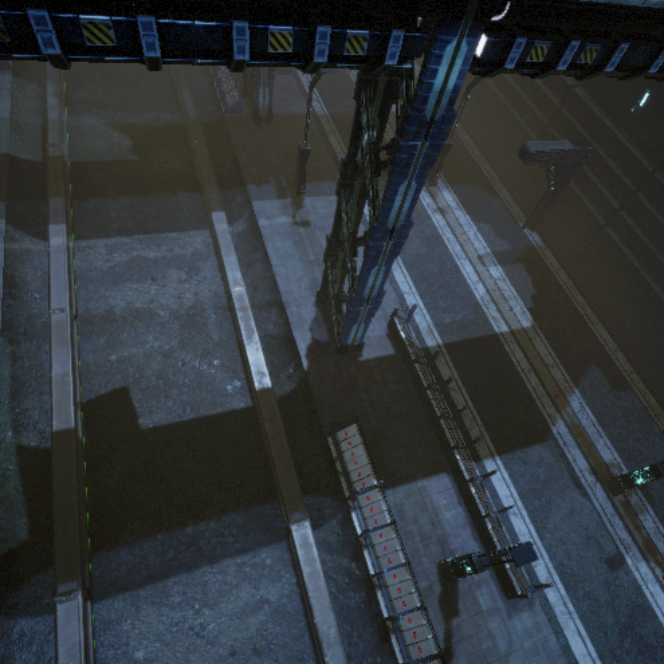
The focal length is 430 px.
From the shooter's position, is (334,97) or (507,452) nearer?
(507,452)

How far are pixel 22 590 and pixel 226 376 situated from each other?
880cm

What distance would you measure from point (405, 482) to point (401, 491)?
1.22ft

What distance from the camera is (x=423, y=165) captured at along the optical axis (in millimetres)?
10394

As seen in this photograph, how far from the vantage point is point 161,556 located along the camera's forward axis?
1318 centimetres

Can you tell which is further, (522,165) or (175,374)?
(522,165)

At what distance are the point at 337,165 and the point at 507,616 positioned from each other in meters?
21.7

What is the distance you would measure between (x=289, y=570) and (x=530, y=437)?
1023 centimetres

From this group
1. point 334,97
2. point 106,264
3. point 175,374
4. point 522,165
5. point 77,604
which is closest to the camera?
point 77,604

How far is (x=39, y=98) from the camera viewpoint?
24529mm

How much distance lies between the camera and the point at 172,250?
797 inches

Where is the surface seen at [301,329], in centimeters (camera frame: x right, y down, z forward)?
(-121, -5, 1750)

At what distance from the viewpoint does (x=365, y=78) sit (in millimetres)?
11028

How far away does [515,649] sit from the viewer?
12.1 meters

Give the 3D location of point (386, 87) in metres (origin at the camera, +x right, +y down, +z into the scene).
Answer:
(1.43, -6.18, 11.41)

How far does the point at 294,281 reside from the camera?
18887 mm

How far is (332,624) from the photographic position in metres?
12.1

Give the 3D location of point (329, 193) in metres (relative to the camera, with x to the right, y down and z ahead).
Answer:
(-0.08, -6.95, 22.51)

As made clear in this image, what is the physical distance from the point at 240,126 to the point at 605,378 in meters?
22.3

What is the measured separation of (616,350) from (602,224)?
583 centimetres

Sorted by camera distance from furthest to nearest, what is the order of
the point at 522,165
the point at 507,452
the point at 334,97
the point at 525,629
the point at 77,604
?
1. the point at 334,97
2. the point at 522,165
3. the point at 507,452
4. the point at 525,629
5. the point at 77,604

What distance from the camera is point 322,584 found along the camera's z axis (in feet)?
41.6

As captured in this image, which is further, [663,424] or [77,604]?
[663,424]
